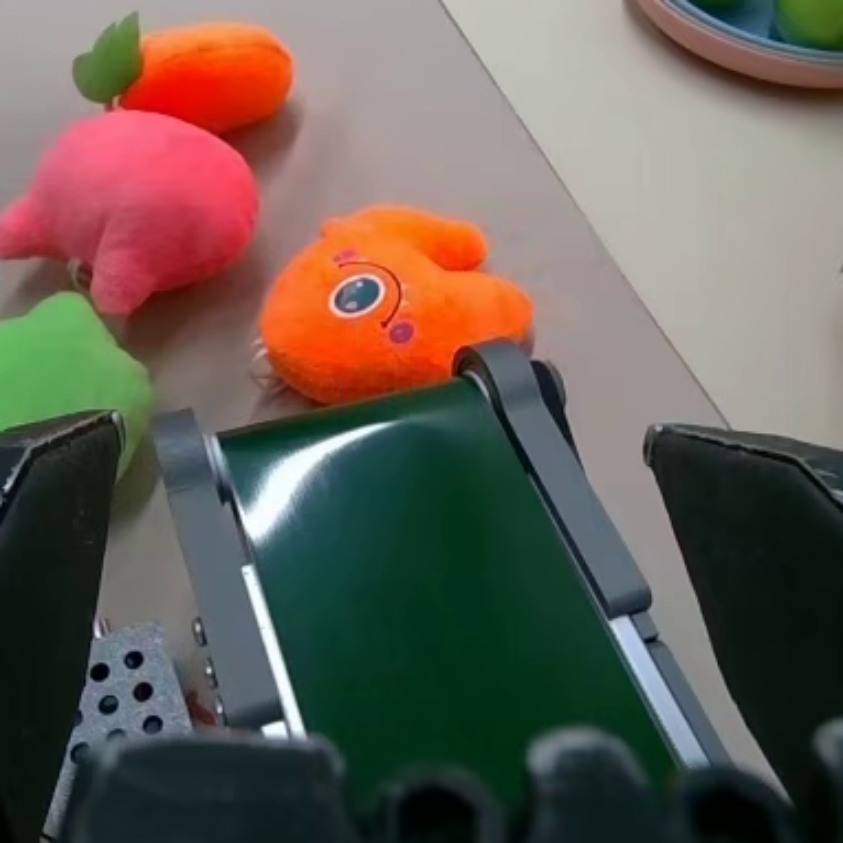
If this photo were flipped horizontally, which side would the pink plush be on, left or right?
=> Right
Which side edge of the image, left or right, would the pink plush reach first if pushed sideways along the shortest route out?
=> Left
